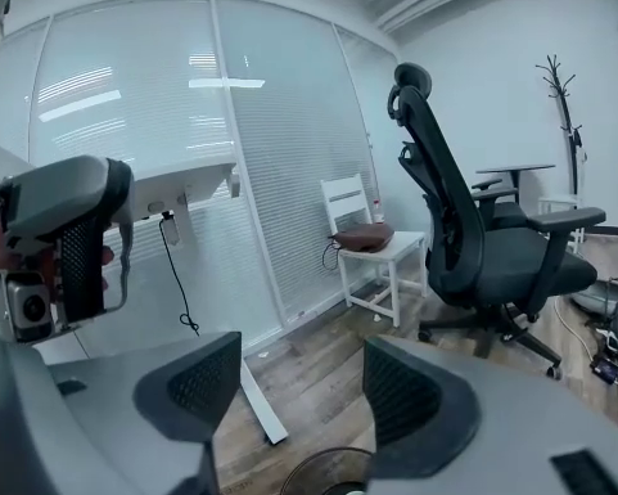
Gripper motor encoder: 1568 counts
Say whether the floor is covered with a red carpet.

No, the floor has a wood-look surface.

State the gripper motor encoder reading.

1568 counts

Estimate the extra distance from the camera to the point at (x=332, y=311) compared with the black office chair located at (x=470, y=224).

~89 cm

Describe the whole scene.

This is an office-like room with a wood-look floor, frosted or blind-covered glass panels and pale walls. A black office chair stands on the right, near a white chair with a brown item on its seat, and a coat rack is in the background. Gripper jaws fill the bottom of the view, and part of a white desk is on the left.

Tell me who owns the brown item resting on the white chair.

Can't tell from the photo.

